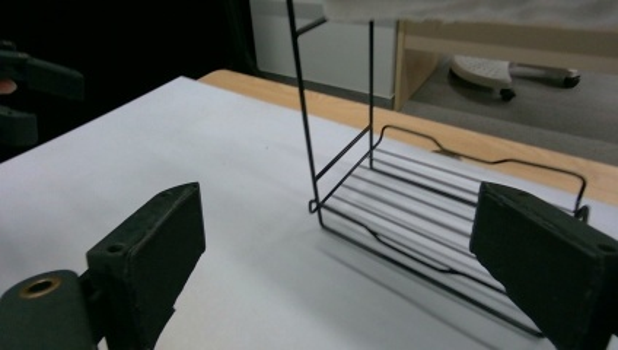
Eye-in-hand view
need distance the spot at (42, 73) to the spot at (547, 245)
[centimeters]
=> Approx. 35.5cm.
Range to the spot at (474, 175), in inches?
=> Approx. 14.1in.
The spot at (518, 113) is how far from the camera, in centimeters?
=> Approx. 148.3cm.
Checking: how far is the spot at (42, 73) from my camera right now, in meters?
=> Approx. 0.266m.
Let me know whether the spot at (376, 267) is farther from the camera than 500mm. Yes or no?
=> No.
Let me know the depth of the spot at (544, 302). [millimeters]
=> Approx. 72mm.
